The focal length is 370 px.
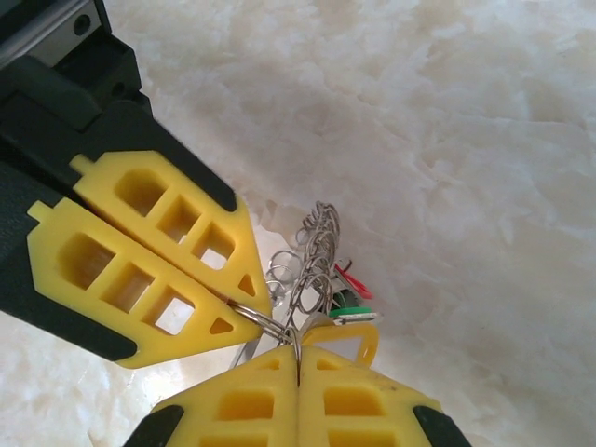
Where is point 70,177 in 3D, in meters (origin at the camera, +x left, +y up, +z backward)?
(0.052, 0.011, -0.083)

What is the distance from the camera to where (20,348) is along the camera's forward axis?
0.917ft

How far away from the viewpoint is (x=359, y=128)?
28.0cm

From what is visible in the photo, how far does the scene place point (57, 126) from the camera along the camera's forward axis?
8.4cm

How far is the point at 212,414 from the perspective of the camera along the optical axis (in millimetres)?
63

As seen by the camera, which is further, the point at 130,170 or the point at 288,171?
the point at 288,171

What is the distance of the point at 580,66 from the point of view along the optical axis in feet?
0.831

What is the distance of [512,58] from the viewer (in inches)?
10.63

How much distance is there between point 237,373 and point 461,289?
0.588 feet

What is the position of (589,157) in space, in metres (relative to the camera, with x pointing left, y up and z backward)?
(-0.183, 0.044, -0.228)

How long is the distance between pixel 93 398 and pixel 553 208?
12.78 inches

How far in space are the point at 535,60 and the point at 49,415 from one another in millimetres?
428

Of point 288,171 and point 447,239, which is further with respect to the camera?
point 288,171

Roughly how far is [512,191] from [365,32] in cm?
18.8

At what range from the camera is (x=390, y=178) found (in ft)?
0.844

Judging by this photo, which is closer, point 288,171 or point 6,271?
point 6,271

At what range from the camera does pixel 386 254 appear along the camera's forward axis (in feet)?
0.777
